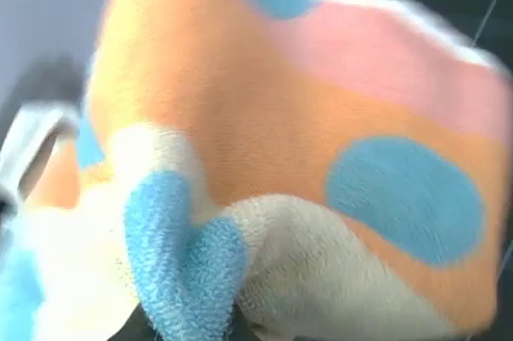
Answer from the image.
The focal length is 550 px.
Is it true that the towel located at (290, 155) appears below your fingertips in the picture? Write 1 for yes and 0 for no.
0
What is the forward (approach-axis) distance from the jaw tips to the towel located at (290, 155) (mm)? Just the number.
15
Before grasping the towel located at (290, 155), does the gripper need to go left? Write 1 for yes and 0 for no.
0
